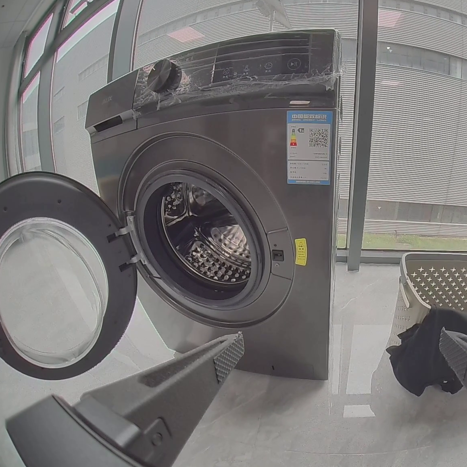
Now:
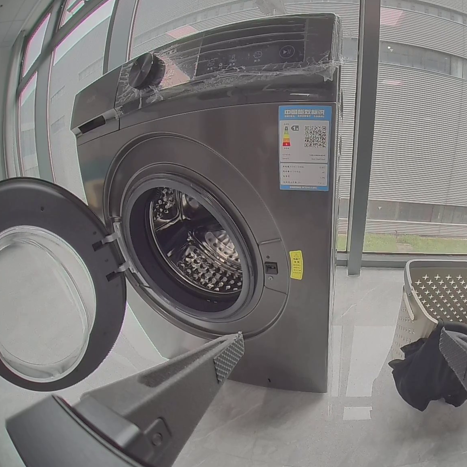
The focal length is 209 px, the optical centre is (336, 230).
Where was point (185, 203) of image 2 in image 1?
[192, 201]
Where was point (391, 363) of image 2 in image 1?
[388, 349]
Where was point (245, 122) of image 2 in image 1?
[257, 124]
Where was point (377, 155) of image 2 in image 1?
[375, 156]
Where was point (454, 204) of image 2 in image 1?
[450, 202]
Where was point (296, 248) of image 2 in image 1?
[301, 236]
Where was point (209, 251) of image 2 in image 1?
[215, 246]
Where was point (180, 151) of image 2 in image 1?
[196, 149]
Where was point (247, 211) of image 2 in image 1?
[257, 204]
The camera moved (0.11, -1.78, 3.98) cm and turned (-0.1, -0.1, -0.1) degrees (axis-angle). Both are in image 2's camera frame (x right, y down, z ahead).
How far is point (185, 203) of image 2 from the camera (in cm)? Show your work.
Same point in image 1: (192, 201)
Lens distortion: too large to triangulate
Depth ≈ 61.9 cm
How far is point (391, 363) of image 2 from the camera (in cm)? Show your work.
Same point in image 1: (388, 349)
Lens distortion: too large to triangulate
Depth ≈ 45.9 cm
